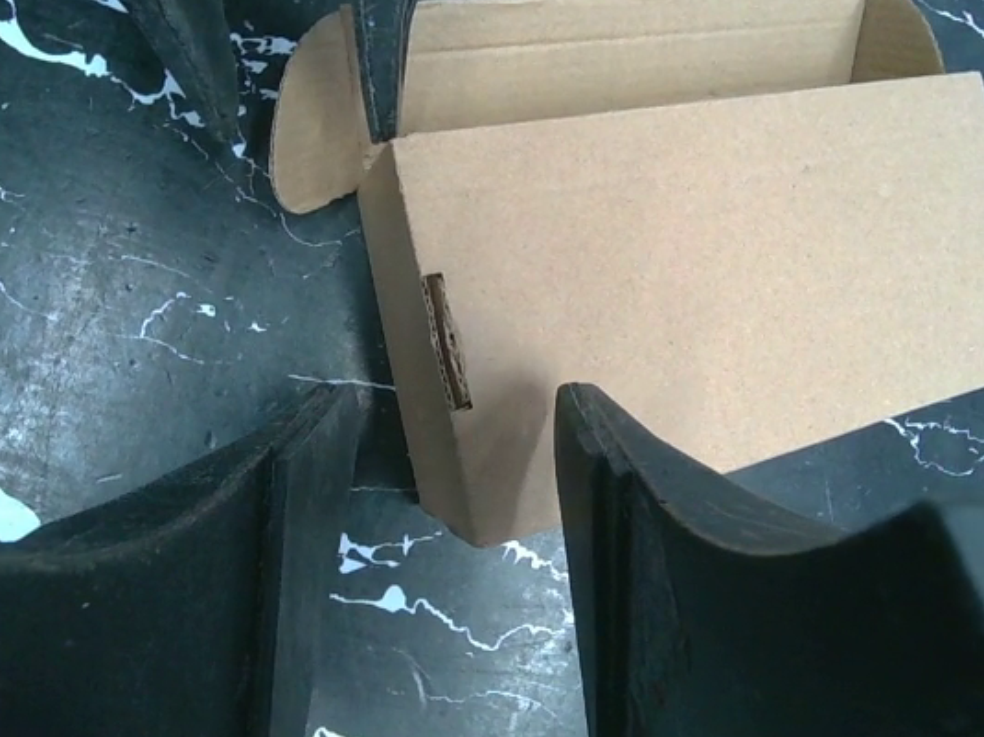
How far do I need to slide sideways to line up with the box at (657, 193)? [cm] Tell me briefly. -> Roughly 5.0 cm right.
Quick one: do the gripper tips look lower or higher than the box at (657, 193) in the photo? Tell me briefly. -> The gripper tips are lower in the photo.
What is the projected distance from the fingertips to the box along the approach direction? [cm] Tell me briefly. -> Approx. 5.2 cm.
